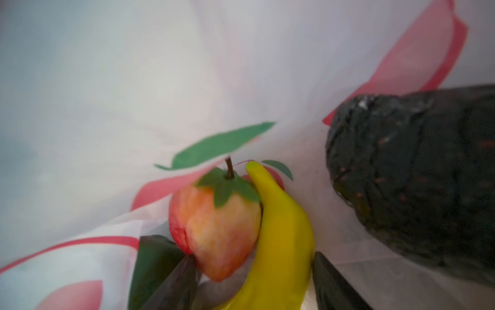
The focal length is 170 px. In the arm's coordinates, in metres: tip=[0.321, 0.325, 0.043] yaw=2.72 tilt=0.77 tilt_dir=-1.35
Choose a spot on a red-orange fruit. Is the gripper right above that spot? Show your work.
Red-orange fruit: at (214, 228)
Going straight down, the gripper lands at: (250, 259)
Offset right in the image ≈ -0.012 m
Offset up in the image ≈ 0.017 m
Image right, in the arm's axes = (cos(yaw), sin(yaw)) = (cos(2.72), sin(2.72)) = (-0.912, 0.409)
Image up, in the arm's axes = (-sin(yaw), cos(yaw)) = (-0.409, -0.912)
Move = offset right × image right + offset up × image up = -0.012 × (-0.912, 0.409) + 0.017 × (-0.409, -0.912) = (0.004, -0.020) m
New position = tip + move = (0.321, 0.325) + (0.004, -0.020) = (0.325, 0.305) m
Distance to move = √(0.004² + (-0.020)²) = 0.02040 m
Lined up (within 0.02 m)? 0.02040 ≥ 0.02, so no
